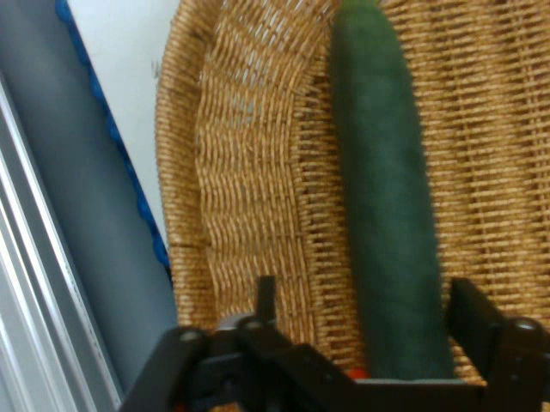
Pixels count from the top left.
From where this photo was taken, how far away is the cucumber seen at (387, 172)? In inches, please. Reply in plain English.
About 9.1 inches from the camera.
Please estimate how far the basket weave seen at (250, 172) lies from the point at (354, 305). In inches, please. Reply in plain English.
roughly 3.5 inches
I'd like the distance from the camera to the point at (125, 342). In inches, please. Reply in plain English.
Close to 20.2 inches.
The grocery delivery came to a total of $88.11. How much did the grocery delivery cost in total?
The grocery delivery cost $88.11.
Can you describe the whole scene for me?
A long dark green cucumber lies in a tan woven basket, with black gripper fingers at the bottom of the view. To the left are a white surface with a wavy blue edge, a grey area and some silvery metal rails.
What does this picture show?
It shows a robot gripper close to a green cucumber in a woven basket.
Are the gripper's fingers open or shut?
The fingers are spread apart, with the cucumber between them.
